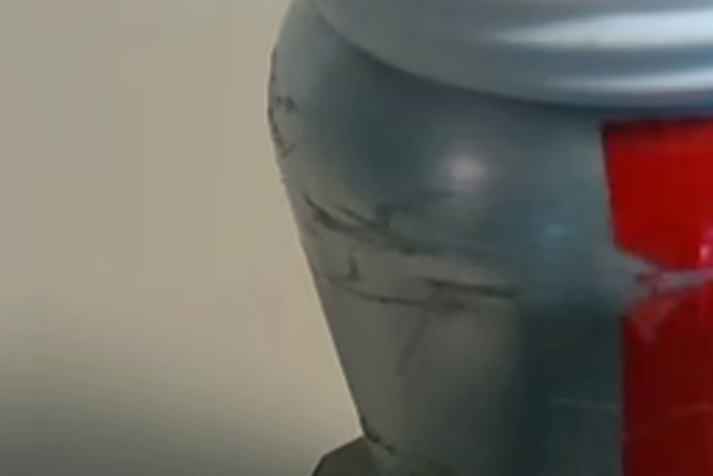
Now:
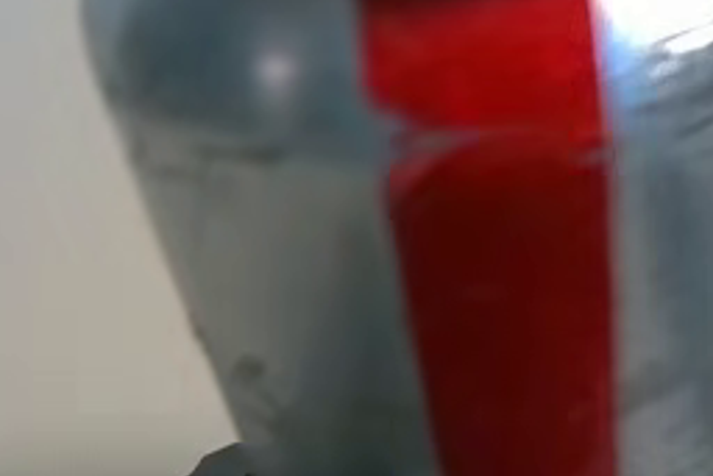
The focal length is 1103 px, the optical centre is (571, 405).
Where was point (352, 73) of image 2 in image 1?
moved
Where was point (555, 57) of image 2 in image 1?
moved
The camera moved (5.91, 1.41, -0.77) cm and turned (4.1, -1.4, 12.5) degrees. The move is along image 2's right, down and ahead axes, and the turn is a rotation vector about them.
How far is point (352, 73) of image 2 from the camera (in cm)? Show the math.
Same point in image 1: it moved, so can't triangulate
Depth ≈ 6.2 cm
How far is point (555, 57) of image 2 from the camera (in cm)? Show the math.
Same point in image 1: it moved, so can't triangulate
Depth ≈ 6.2 cm
